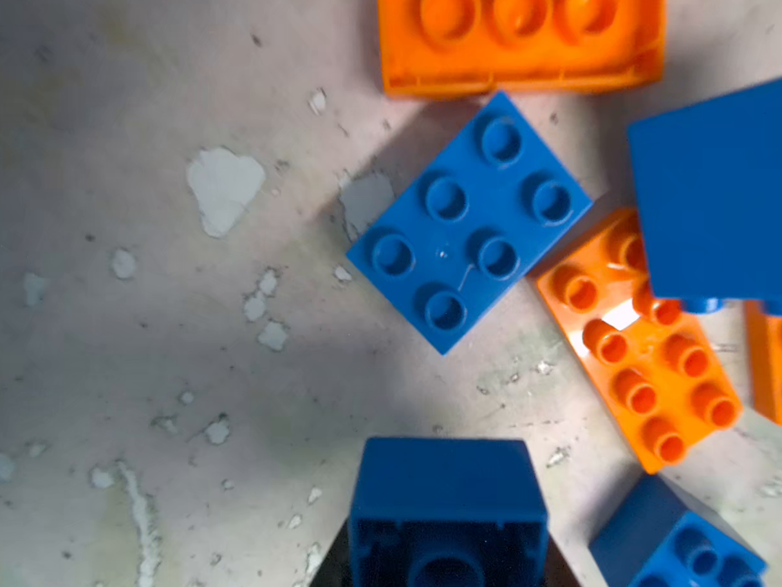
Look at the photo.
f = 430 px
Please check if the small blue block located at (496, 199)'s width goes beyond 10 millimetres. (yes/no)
Yes
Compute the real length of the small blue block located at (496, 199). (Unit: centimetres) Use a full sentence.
Along its longest axis, the small blue block located at (496, 199) measures 4.7 centimetres.
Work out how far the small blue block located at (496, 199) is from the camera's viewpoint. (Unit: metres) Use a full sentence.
Along the camera's viewing axis, the small blue block located at (496, 199) is 0.096 metres out.
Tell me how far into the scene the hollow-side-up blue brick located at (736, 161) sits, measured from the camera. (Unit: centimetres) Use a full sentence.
The depth of the hollow-side-up blue brick located at (736, 161) is 8.3 centimetres.
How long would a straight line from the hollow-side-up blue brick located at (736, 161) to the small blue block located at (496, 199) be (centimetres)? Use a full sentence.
From the hollow-side-up blue brick located at (736, 161) to the small blue block located at (496, 199) it is 4.7 centimetres.
